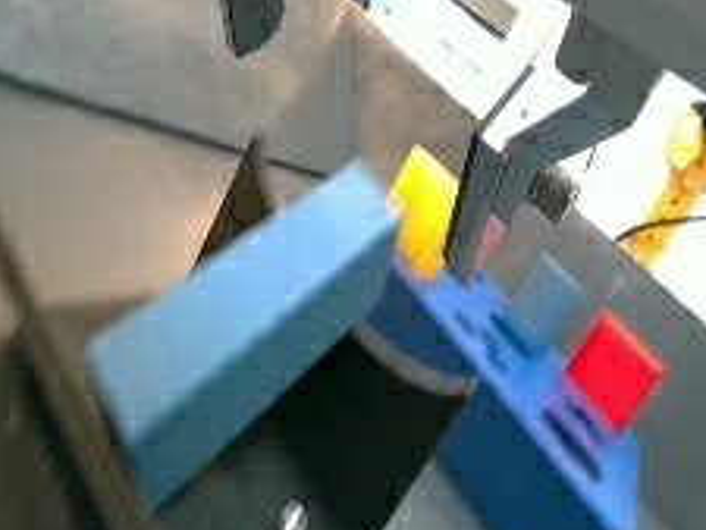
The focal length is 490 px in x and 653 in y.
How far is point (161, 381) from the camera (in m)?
0.122
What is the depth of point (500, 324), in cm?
40.4
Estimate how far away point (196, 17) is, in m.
0.410
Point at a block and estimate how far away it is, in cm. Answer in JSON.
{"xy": [183, 374], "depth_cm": 12.3}
